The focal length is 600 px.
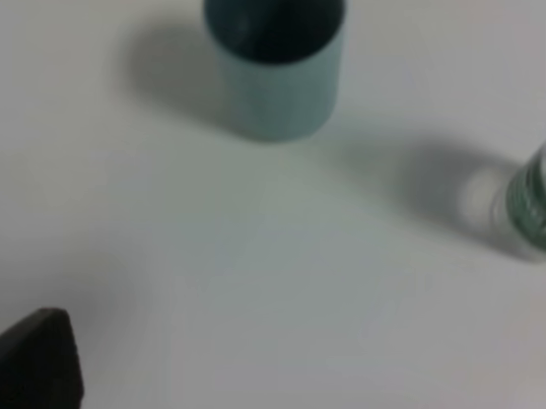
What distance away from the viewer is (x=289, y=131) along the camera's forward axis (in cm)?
35.8

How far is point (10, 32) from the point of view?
40.5cm

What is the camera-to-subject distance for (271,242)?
0.345m

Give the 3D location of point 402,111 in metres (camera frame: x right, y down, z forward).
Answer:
(0.081, -0.058, 0.374)

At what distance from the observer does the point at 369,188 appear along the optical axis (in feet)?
1.167

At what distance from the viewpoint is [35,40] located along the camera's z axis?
1.318ft

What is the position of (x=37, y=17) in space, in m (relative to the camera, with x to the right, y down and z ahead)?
(-0.159, -0.127, 0.408)

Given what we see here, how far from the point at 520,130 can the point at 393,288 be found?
129mm

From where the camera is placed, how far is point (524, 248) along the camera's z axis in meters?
0.337

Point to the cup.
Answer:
[276,49]

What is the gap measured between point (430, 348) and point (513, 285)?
2.33 inches

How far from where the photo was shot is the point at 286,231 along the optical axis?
34.8 cm

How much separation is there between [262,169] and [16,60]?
18.1 centimetres

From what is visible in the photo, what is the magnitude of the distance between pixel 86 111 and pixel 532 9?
0.299 meters

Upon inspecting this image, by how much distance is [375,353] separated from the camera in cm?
32.0
